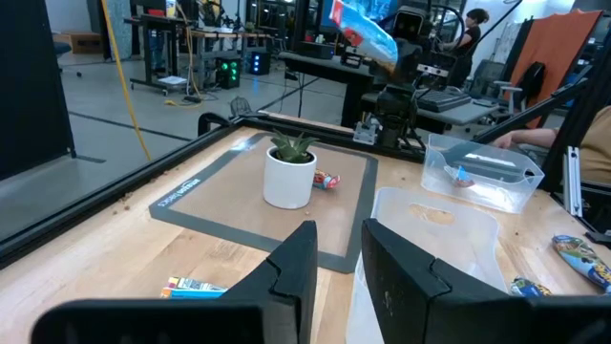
The distance from the camera to pixel column 96, row 82 is 4.08 m.
The distance from the camera to pixel column 86, row 180 is 1.98 m.
The distance from the camera to pixel column 200, row 104 is 3.75 m.
The distance from the camera to pixel column 533, row 29 is 3.38 m.
The distance from the camera to pixel column 187, row 227 is 0.39 m.
The distance from the camera to pixel column 117, row 88 is 4.01 m.
The z-distance from the camera to pixel column 25, row 96 is 1.86 m.
